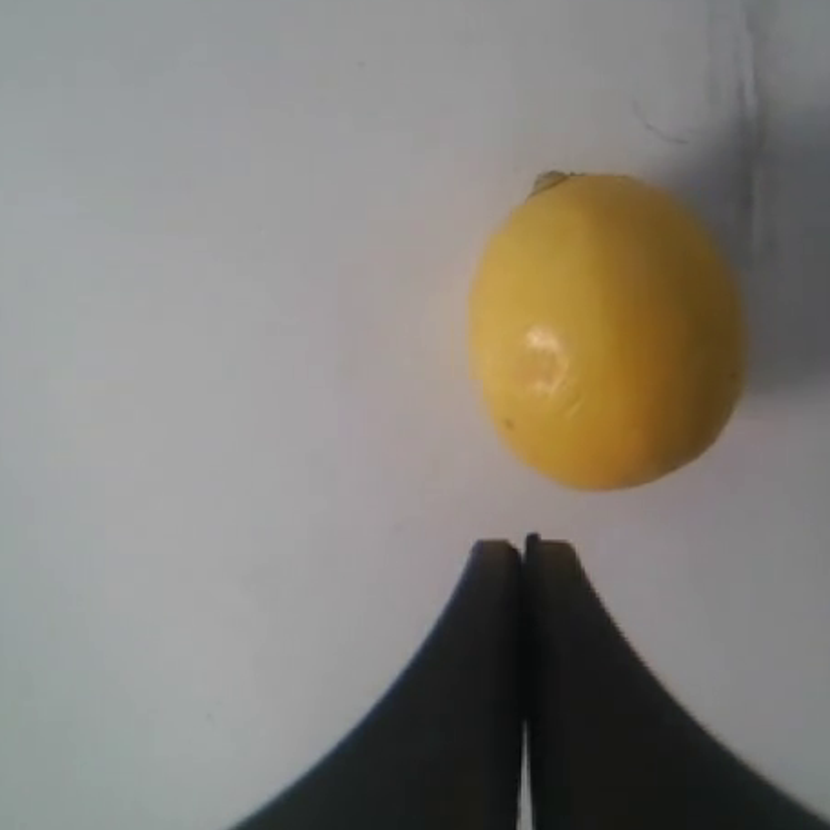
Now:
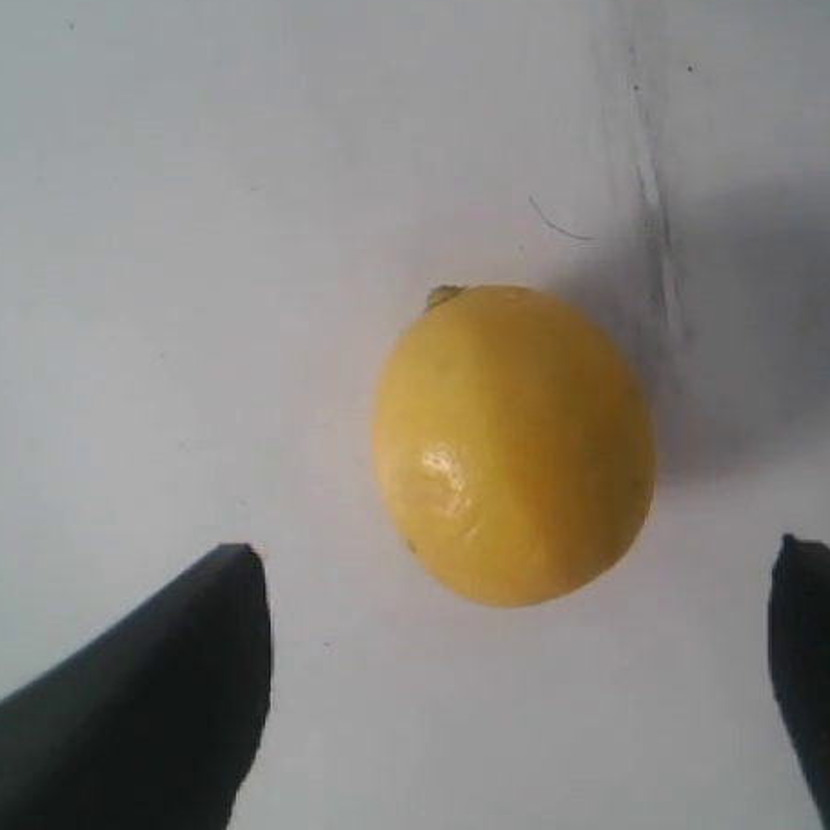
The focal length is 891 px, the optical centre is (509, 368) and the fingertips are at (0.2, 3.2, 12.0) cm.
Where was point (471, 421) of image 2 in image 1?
[580, 300]
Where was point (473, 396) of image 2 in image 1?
[584, 276]
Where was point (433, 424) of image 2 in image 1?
[541, 302]
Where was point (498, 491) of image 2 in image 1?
[603, 370]
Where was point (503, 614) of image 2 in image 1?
[589, 499]
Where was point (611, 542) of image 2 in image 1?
[702, 430]
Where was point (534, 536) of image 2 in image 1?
[634, 417]
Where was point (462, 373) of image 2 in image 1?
[572, 254]
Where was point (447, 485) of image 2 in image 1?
[553, 362]
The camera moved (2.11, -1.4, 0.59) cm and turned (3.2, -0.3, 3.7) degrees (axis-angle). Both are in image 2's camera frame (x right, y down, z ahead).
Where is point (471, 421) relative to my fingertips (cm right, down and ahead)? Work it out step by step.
Same point in image 1: (580, 300)
Lens distortion: small
Without the rotation = (580, 300) rotated by (-3.2, 0.3, -3.7) degrees = (582, 345)
Parallax in x = 582 - 471 = 111 px
Pixels from centre = 582 - 509 = 73 px
Depth = (focal length * move right - pixels from centre * move ahead) / parallax = (891 * 2.11 - 73 * 0.59) / 111 = (1880.01 - 43.07) / 111 = 1836.94 / 111 = 16.5 cm
Right of the camera = (x - centre x) * depth / focal length = (471 - 509) * 16.5 / 891 = -0.7 cm
Down from the camera = (y - centre y) * depth / focal length = (421 - 368) * 16.5 / 891 = 1.0 cm
Offset = (right, down, depth) - fingertips = (-0.7, 1.0, 16.5) - (0.2, 3.2, 12.0) = (-0.9, -2.2, 4.5) cm
Between the fingers? no
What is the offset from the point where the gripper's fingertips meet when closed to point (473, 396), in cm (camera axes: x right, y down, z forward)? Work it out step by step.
Same point in image 1: (584, 276)
Lens distortion: small
Without the rotation = (584, 276) rotated by (-3.2, 0.3, -3.7) degrees = (584, 321)
Parallax in x = 584 - 473 = 111 px
Pixels from centre = 584 - 509 = 75 px
Depth = (focal length * move right - pixels from centre * move ahead) / parallax = (891 * 2.11 - 75 * 0.59) / 111 = (1880.01 - 44.25) / 111 = 1835.76 / 111 = 16.5 cm
Right of the camera = (x - centre x) * depth / focal length = (473 - 509) * 16.5 / 891 = -0.7 cm
Down from the camera = (y - centre y) * depth / focal length = (396 - 368) * 16.5 / 891 = 0.5 cm
Offset = (right, down, depth) - fingertips = (-0.7, 0.5, 16.5) - (0.2, 3.2, 12.0) = (-0.9, -2.7, 4.5) cm
Between the fingers? no
